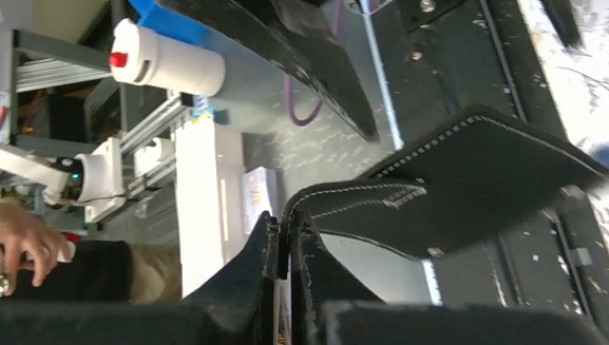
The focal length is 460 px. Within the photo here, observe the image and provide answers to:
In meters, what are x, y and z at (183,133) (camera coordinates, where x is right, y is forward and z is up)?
(-0.191, 0.711, 0.062)

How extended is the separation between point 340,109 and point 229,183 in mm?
468

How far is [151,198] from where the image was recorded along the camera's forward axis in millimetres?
931

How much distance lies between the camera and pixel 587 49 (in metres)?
0.388

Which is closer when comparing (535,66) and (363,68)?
(535,66)

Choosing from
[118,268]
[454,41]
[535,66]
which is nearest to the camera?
[535,66]

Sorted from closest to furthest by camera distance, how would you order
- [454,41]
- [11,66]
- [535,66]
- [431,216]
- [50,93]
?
[431,216] < [535,66] < [454,41] < [11,66] < [50,93]

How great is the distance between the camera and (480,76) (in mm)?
448

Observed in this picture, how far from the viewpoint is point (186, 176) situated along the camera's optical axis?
2.286ft

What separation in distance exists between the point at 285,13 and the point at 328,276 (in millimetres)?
149

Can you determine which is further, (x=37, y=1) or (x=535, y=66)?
(x=37, y=1)

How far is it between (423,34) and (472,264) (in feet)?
0.803

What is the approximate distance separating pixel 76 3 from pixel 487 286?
257.6cm

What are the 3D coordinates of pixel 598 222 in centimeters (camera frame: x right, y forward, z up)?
(23.8, 37.5, -4.0)

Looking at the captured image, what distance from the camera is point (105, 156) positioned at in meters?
0.948

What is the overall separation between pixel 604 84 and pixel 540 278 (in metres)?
0.170

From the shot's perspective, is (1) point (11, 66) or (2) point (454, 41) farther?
(1) point (11, 66)

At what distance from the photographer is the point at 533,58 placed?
1.376ft

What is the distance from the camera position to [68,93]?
273.8cm

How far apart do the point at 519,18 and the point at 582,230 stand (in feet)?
0.656

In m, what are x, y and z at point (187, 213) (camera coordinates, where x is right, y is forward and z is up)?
(-0.177, 0.684, -0.062)

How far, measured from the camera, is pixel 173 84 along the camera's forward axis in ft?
2.313

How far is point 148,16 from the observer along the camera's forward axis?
2.341ft
